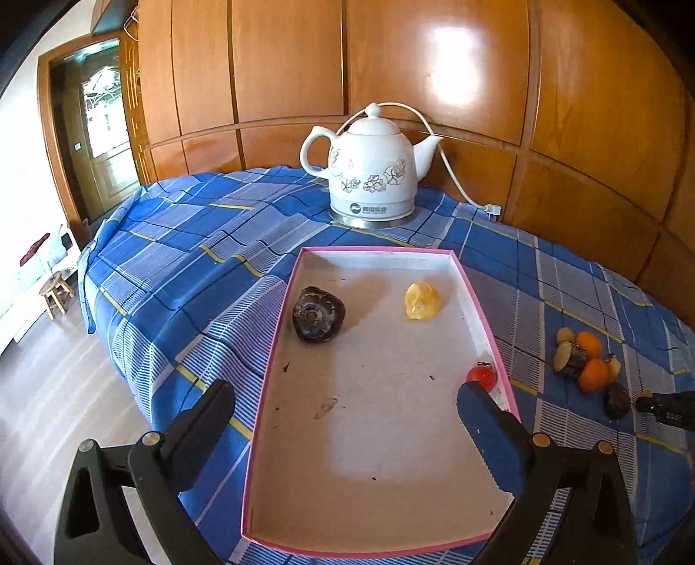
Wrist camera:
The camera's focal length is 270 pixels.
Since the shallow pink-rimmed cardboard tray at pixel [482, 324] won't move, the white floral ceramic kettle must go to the right in the image to meet it.
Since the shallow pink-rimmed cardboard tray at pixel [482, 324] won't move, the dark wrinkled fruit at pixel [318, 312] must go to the right in the image to meet it.
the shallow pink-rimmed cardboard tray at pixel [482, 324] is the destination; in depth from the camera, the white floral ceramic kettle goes closer
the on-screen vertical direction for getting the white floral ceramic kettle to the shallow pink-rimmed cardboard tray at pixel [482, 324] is down
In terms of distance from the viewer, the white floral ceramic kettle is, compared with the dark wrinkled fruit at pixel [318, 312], farther.
